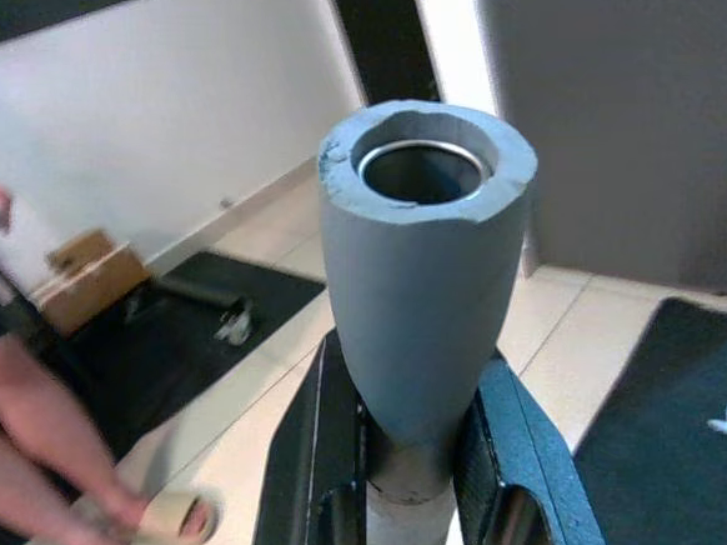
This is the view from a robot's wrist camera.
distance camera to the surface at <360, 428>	73mm
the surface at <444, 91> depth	1219mm
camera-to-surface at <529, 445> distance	71mm
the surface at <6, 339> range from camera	1037mm
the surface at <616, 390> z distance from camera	987mm
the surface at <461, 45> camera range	1121mm
